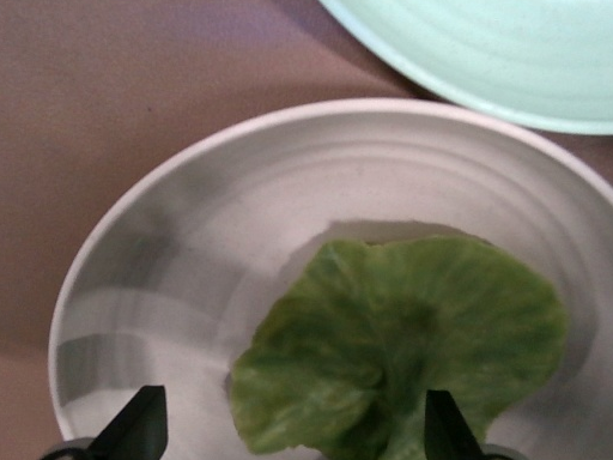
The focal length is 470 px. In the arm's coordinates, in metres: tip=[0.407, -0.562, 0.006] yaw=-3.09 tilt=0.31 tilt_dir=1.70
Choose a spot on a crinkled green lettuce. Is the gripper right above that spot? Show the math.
Crinkled green lettuce: pixel (406, 355)
Going straight down, the gripper lands at: (296, 414)
Gap right in the picture ~ 0.037 m
Gap up in the picture ~ 0.023 m
Picture right, in the arm's axes = (cos(yaw), sin(yaw)) = (cos(-3.09), sin(-3.09)) = (-0.999, -0.052)
Picture up, in the arm's axes = (-sin(yaw), cos(yaw)) = (0.052, -0.999)
Move = gap right * picture right + gap up * picture up = 0.037 * (-0.999, -0.052) + 0.023 * (0.052, -0.999) = (-0.036, -0.025) m
Target = tip + move = (0.407, -0.562) + (-0.036, -0.025) = (0.371, -0.587) m
Distance to move = sqrt((-0.036)**2 + (-0.025)**2) = 0.044 m
Lined up (within 0.02 m)? 0.044 >= 0.02, so no
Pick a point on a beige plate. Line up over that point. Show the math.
Beige plate: pixel (180, 258)
Going straight down, the gripper lands at: (296, 414)
Gap right in the picture ~ -0.035 m
Gap up in the picture ~ 0.059 m
Picture right, in the arm's axes = (cos(yaw), sin(yaw)) = (cos(-3.09), sin(-3.09)) = (-0.999, -0.052)
Picture up, in the arm's axes = (-sin(yaw), cos(yaw)) = (0.052, -0.999)
Move = gap right * picture right + gap up * picture up = -0.035 * (-0.999, -0.052) + 0.059 * (0.052, -0.999) = (0.038, -0.057) m
Target = tip + move = (0.407, -0.562) + (0.038, -0.057) = (0.445, -0.619) m
Distance to move = sqrt(0.038**2 + (-0.057)**2) = 0.069 m
Lined up already (within 0.02 m)? 0.069 >= 0.02, so no
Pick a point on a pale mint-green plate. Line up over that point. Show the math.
Pale mint-green plate: pixel (538, 18)
Going straight down, the gripper lands at: (296, 414)
Gap right in the picture ~ 0.070 m
Gap up in the picture ~ 0.126 m
Picture right, in the arm's axes = (cos(yaw), sin(yaw)) = (cos(-3.09), sin(-3.09)) = (-0.999, -0.052)
Picture up, in the arm's axes = (-sin(yaw), cos(yaw)) = (0.052, -0.999)
Move = gap right * picture right + gap up * picture up = 0.070 * (-0.999, -0.052) + 0.126 * (0.052, -0.999) = (-0.063, -0.130) m
Target = tip + move = (0.407, -0.562) + (-0.063, -0.130) = (0.344, -0.692) m
Distance to move = sqrt((-0.063)**2 + (-0.130)**2) = 0.144 m
Lined up already (within 0.02 m)? 0.144 >= 0.02, so no
